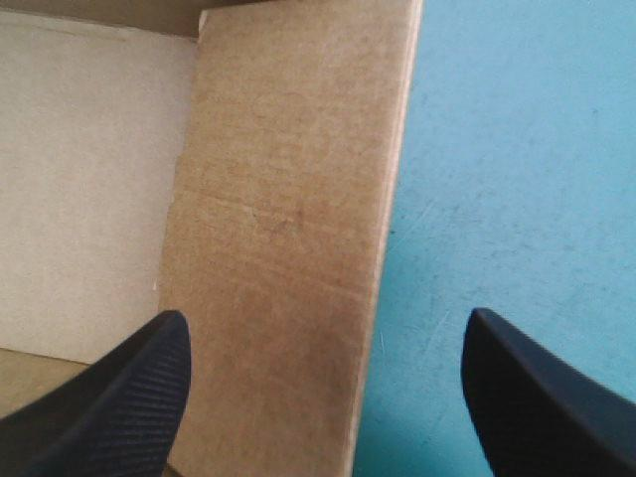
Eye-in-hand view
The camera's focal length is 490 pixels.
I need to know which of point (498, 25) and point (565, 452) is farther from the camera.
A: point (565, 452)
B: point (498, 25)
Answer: B
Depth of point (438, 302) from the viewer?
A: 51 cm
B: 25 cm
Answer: B
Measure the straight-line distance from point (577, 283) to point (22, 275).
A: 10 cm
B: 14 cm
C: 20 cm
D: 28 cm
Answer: D
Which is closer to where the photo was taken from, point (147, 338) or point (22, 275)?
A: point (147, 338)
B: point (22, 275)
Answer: A
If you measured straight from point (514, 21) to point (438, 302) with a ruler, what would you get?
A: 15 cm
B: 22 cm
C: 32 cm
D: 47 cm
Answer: A
